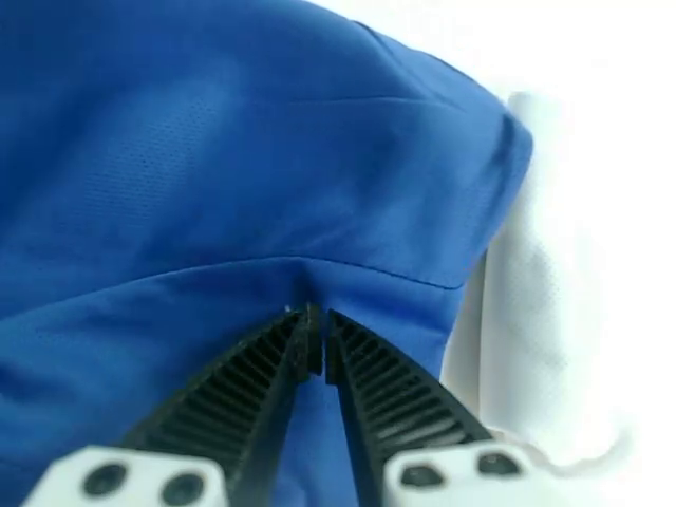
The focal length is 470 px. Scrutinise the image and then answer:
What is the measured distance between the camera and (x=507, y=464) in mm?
79

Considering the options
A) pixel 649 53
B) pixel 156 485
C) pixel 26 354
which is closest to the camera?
pixel 156 485

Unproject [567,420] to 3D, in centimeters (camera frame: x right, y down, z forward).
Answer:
(5.7, 4.3, 12.4)

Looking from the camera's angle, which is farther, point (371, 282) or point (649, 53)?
point (649, 53)

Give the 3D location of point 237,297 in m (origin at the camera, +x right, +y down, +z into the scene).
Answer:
(-0.031, 0.012, 0.131)

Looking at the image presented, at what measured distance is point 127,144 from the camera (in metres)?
0.12

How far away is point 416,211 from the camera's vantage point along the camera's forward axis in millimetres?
134

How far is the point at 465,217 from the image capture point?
0.13 meters

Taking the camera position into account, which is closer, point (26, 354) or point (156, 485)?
point (156, 485)

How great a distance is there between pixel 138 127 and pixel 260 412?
7.9 centimetres

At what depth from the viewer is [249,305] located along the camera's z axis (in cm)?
13.2

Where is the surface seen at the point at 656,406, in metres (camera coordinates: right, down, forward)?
(0.087, 0.043, 0.135)

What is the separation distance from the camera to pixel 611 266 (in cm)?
13.9

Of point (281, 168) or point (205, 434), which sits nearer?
point (205, 434)

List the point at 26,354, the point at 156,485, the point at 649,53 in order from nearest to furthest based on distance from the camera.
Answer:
the point at 156,485
the point at 26,354
the point at 649,53

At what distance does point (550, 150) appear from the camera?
14.5 cm

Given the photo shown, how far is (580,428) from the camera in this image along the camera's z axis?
12.4cm

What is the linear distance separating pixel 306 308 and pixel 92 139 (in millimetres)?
70

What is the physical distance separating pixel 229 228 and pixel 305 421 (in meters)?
0.06

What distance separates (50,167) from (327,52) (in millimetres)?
78

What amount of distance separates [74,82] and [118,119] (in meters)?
0.01

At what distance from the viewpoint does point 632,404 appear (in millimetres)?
128

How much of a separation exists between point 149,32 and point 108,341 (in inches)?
3.17
